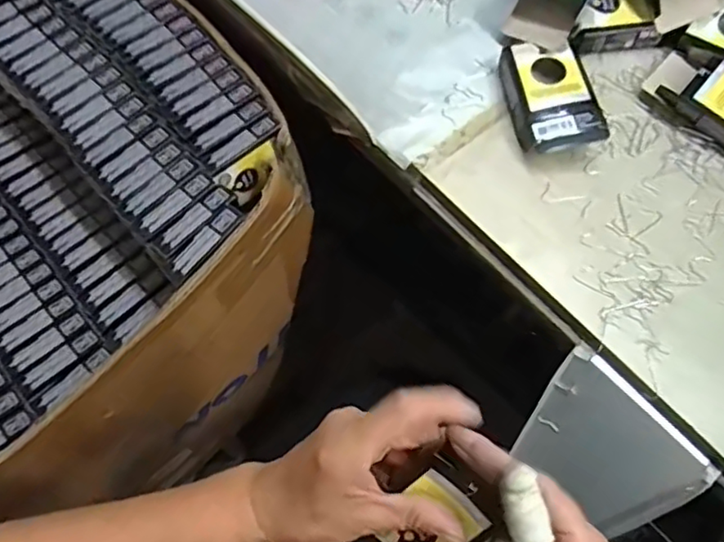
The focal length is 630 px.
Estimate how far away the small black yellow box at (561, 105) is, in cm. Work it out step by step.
Opposite edges: (528, 43), (556, 150)
True span ≈ 8.3 cm
Span in the image = sqrt((556 - 528)^2 + (150 - 43)^2) = 111 px
Depth = focal length * true span / span in the image = 630 * 8.3 / 111 = 47.1 cm
